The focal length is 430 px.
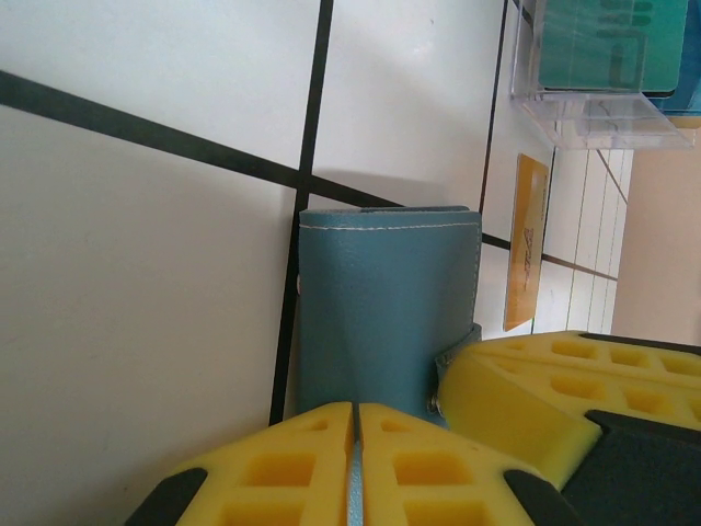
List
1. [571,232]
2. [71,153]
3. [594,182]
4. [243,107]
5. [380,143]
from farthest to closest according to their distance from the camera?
[594,182] > [571,232] > [380,143] > [243,107] > [71,153]

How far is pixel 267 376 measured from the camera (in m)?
0.09

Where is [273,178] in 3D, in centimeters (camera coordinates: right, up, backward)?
(-1.5, 1.7, -8.6)

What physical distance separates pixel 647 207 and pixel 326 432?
0.67m

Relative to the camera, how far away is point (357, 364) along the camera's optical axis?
0.305 ft

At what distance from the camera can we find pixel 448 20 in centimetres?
13.6

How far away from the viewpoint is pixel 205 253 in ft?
0.25

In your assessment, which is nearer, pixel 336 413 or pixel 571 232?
pixel 336 413

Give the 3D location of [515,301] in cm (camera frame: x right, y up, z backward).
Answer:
(8.4, -1.8, -21.9)

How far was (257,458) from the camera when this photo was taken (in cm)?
7.1

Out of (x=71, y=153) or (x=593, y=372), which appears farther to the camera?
(x=593, y=372)

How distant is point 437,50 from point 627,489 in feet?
0.40

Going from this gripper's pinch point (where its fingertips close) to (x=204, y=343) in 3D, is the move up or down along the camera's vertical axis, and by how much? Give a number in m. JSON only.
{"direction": "up", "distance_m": 0.020}

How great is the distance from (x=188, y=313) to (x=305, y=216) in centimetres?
2.9

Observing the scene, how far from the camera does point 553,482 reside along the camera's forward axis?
8.2 centimetres

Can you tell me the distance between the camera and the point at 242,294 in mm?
83

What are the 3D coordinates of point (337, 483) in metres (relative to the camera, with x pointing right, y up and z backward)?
(-0.002, -0.031, -0.062)

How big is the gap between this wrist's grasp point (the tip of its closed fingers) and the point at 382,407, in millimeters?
10

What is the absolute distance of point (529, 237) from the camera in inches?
8.93

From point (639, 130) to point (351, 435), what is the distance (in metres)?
0.21

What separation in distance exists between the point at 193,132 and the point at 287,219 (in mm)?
26

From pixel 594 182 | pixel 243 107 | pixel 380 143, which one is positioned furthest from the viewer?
pixel 594 182

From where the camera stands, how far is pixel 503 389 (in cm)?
9.5

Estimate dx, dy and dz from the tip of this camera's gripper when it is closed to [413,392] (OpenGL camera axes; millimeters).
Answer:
(15, 2, -15)

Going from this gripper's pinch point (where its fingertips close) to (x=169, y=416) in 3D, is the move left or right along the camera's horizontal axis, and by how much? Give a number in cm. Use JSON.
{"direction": "left", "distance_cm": 3.2}

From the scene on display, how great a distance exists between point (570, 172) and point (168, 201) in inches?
11.24

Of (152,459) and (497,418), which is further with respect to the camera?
(497,418)
